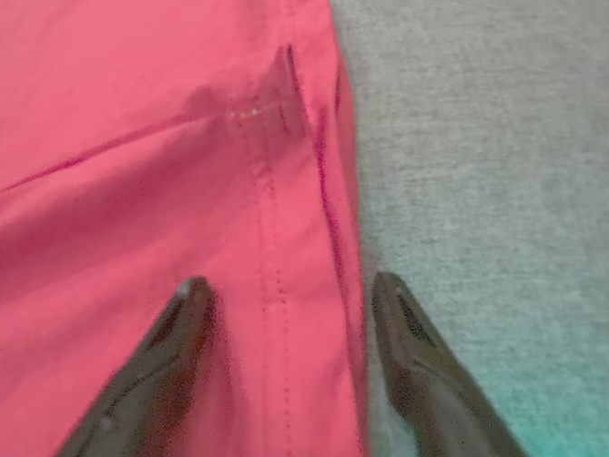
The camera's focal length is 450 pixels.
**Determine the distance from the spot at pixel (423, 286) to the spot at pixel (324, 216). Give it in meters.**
About 0.027 meters.

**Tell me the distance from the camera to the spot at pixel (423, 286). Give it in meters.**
About 0.097 meters.

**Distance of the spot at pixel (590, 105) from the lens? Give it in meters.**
About 0.118 meters.

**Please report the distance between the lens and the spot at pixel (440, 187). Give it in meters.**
About 0.111 meters.

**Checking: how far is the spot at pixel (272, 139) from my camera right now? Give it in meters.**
About 0.112 meters.

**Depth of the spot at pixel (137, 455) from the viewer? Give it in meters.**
About 0.067 meters.

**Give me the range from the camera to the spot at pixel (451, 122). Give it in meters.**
About 0.121 meters.

